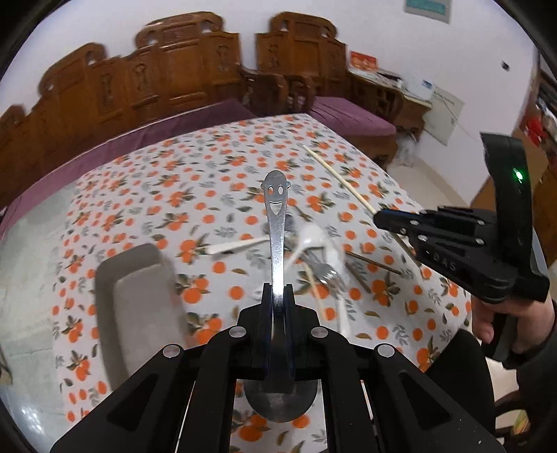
viewer distance to pixel column 315, row 329 (cm) = 8
viewer distance to pixel column 261, row 73 (cm) = 74
viewer distance to pixel column 322, row 76 (cm) = 117
